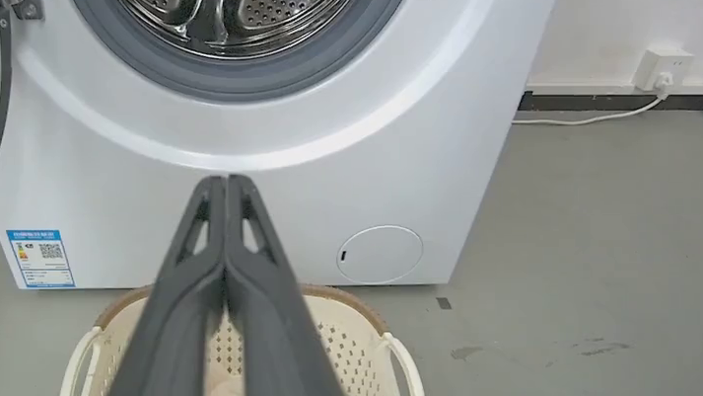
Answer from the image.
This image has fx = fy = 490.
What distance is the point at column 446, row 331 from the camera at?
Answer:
I'd say 71.1 centimetres.
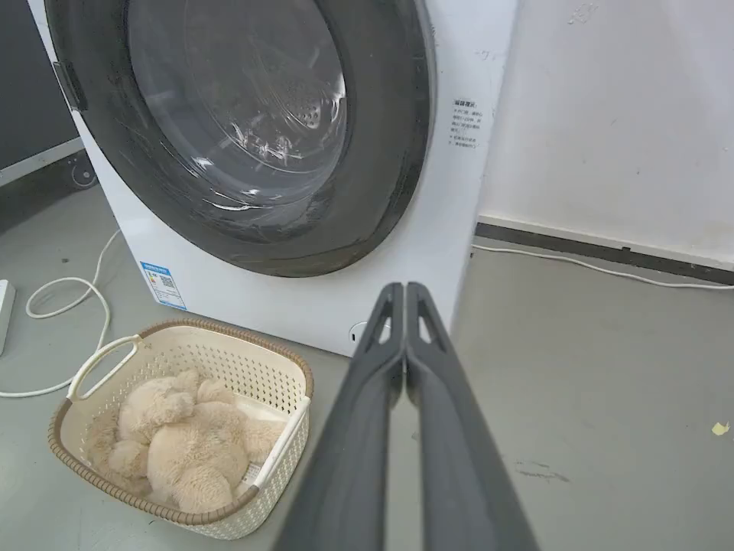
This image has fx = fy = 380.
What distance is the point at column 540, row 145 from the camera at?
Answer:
I'd say 84.3 centimetres.
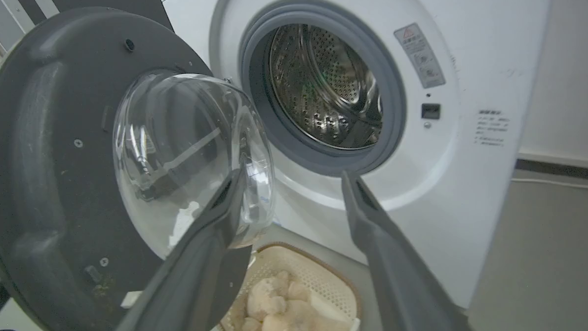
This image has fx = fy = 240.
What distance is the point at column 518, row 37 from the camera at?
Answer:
I'd say 21.3 centimetres.
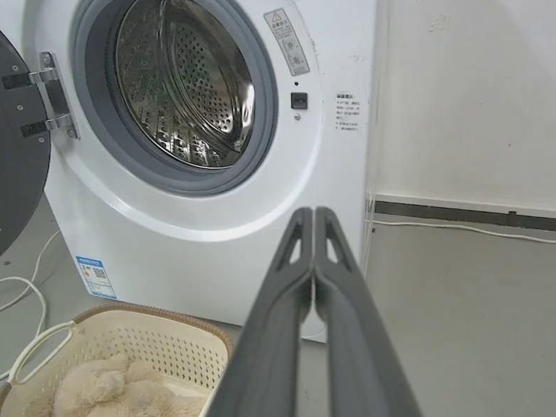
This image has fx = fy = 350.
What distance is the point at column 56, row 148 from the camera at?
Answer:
I'd say 61.9 centimetres.
